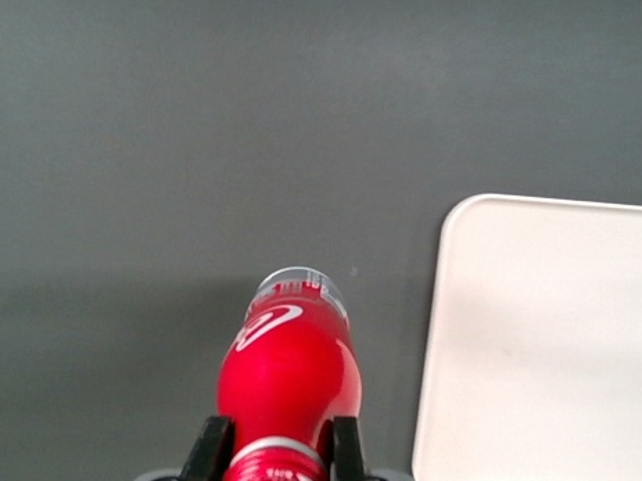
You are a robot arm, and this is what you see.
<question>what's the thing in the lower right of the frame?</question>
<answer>a white tray</answer>
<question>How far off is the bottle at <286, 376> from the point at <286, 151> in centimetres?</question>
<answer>27.0</answer>
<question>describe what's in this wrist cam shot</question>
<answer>A gripper is holding a red bottle with white lettering over a plain grey surface, with a white rounded-corner tray off to the right.</answer>
